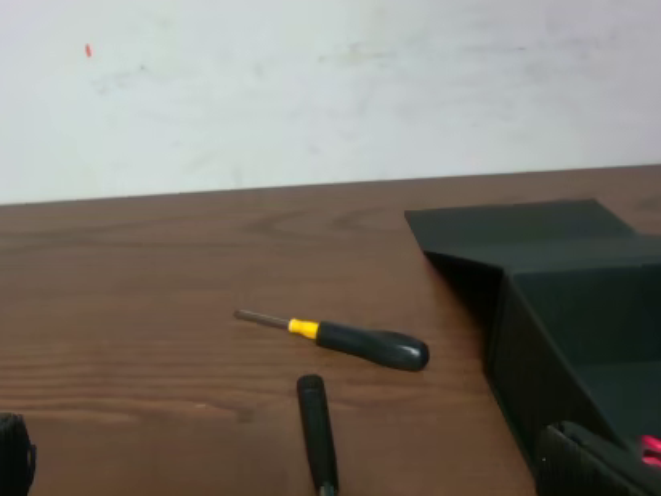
As the crow flies, the surface at column 403, row 288 to the surface at column 530, row 12 is 33.1 cm.
The camera is separated from the surface at column 66, row 114 by 55.6 cm.
Seen from the camera, the surface at column 403, row 288 lies at a depth of 43.3 cm.
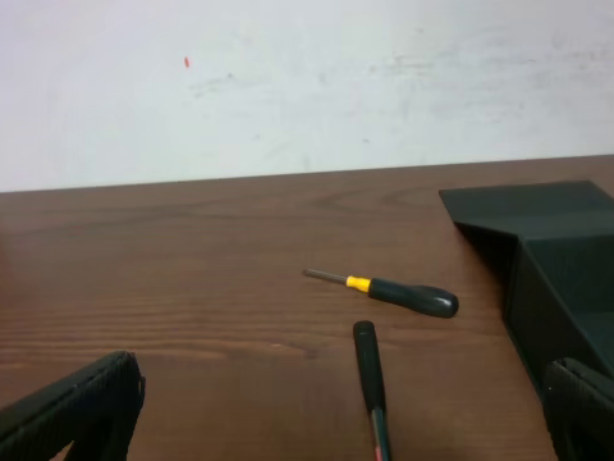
As the crow flies, the surface at column 495, row 231 to the surface at column 514, row 415 is 14.4 cm.
The camera is separated from the surface at column 429, row 74 by 54.0 cm.
Seen from the camera, the surface at column 24, row 369 lies at a depth of 34.6 cm.
